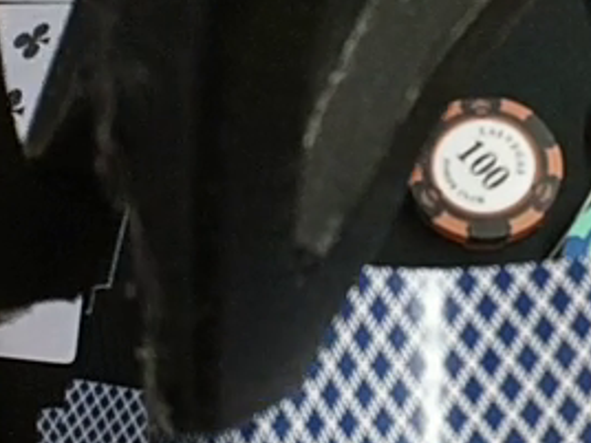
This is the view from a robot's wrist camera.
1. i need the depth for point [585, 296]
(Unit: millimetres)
Point [585, 296] sits about 73 millimetres away.
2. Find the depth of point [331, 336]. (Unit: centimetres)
It's 7 centimetres away.
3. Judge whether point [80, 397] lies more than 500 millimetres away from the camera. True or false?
False.
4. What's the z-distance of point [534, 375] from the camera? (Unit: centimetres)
Maybe 7 centimetres.
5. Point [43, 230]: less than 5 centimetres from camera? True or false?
False.
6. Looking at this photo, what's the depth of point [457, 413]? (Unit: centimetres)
7 centimetres from the camera.
